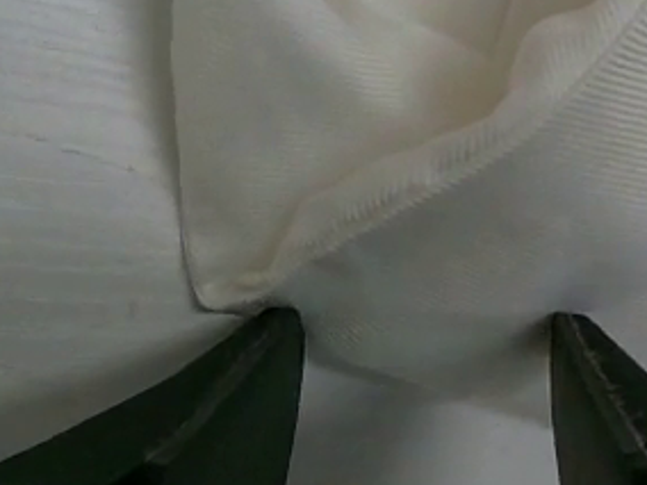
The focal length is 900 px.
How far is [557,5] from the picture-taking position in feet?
0.524

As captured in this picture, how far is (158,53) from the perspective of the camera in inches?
5.50

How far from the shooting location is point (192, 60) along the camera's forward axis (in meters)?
0.138

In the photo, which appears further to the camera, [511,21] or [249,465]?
[511,21]

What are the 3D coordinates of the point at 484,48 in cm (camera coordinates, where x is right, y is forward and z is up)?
(2.9, 15.9, 3.5)

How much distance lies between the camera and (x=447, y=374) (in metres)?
0.164

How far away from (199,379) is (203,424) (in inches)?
0.60

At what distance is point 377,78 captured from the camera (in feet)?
0.473

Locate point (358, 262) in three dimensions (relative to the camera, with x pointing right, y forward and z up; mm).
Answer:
(6, 144, -3)

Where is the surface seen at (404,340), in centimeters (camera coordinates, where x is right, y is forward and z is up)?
(1.4, 15.5, -1.7)

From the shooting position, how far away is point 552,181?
0.474 feet

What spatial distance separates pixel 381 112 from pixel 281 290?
3.2 centimetres

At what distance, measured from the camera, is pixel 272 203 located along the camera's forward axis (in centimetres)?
14.3

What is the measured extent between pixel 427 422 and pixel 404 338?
0.080ft

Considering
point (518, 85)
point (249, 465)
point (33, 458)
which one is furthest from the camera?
point (518, 85)

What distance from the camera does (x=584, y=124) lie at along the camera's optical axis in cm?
14.3

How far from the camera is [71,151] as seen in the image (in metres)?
0.136

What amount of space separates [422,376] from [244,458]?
0.179 feet

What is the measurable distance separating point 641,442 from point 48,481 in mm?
56

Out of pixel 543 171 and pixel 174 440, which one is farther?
pixel 543 171

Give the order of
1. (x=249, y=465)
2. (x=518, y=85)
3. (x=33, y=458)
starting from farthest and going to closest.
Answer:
(x=518, y=85), (x=249, y=465), (x=33, y=458)

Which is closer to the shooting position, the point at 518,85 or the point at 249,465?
the point at 249,465
